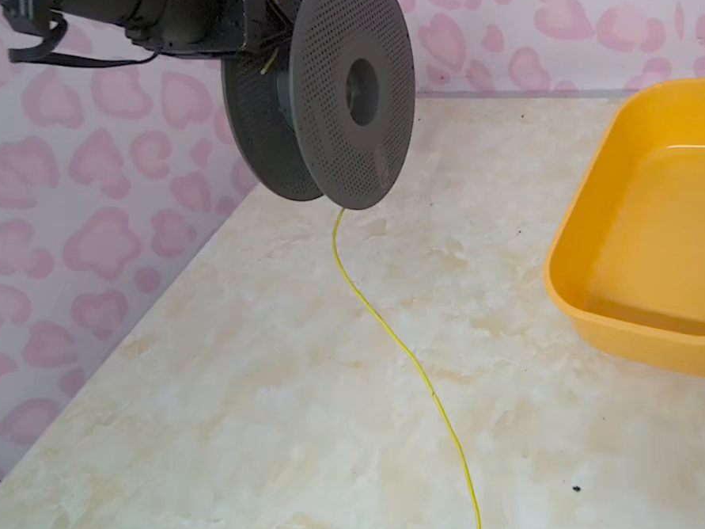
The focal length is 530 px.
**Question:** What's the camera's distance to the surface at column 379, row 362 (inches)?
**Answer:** 19.3

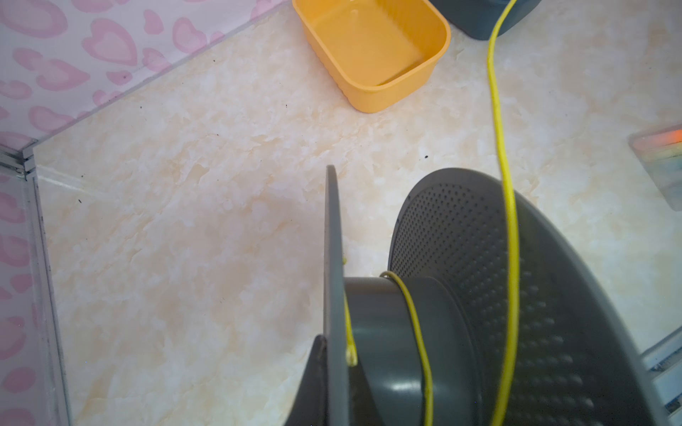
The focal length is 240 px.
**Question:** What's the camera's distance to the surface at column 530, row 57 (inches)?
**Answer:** 14.8

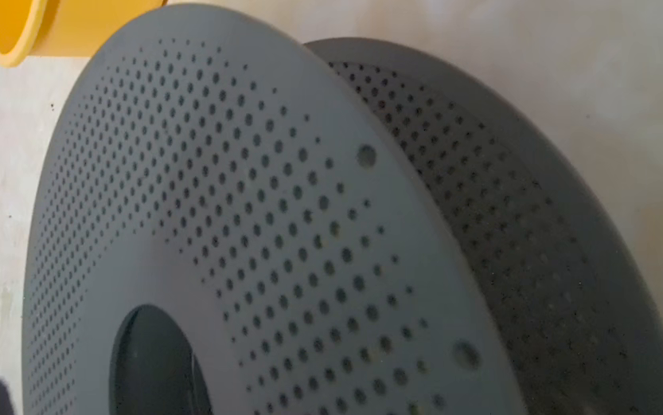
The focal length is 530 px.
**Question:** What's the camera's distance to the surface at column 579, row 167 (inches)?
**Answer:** 5.2

